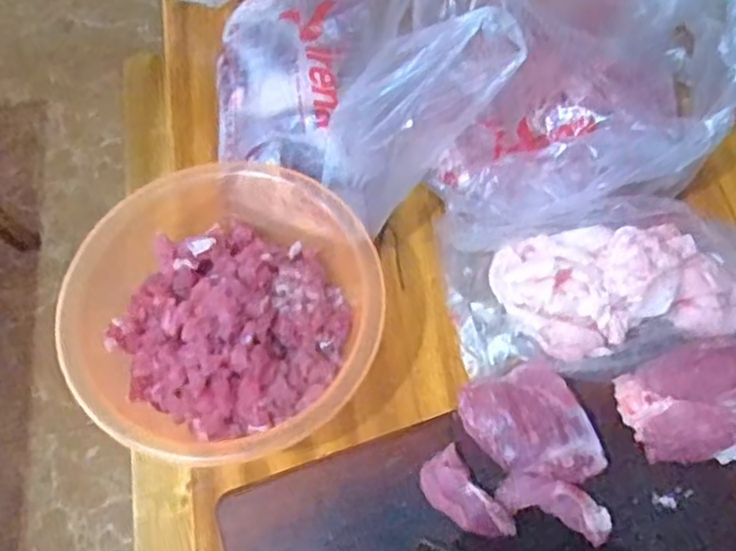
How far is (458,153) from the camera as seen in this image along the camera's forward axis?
0.61m

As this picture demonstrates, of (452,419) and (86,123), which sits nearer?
(452,419)

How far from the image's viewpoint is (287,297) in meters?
0.57

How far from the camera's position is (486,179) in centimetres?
58.8

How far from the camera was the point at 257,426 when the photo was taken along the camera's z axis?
0.54 m

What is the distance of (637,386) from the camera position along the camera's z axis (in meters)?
0.53

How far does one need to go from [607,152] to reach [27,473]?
3.628 feet

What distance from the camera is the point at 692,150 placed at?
536 mm

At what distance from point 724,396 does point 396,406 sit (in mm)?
242

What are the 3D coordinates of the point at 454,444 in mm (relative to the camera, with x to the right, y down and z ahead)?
(64, 126, 528)

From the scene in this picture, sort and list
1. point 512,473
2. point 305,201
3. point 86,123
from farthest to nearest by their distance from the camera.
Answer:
point 86,123 > point 305,201 > point 512,473

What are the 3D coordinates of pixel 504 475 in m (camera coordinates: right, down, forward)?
(0.099, 0.145, 0.518)

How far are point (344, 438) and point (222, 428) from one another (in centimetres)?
9.8

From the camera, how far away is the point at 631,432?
0.53m

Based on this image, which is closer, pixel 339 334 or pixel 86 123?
pixel 339 334

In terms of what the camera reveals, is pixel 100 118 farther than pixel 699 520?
Yes

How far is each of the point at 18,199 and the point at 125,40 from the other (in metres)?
0.45

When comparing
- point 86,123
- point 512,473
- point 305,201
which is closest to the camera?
point 512,473

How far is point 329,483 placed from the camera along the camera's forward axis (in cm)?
52.6

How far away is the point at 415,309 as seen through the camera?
1.993ft

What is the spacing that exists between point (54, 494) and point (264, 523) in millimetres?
850

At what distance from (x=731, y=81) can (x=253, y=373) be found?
15.62 inches

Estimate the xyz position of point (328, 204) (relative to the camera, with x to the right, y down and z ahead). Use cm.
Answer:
(-3.2, -5.7, 56.8)
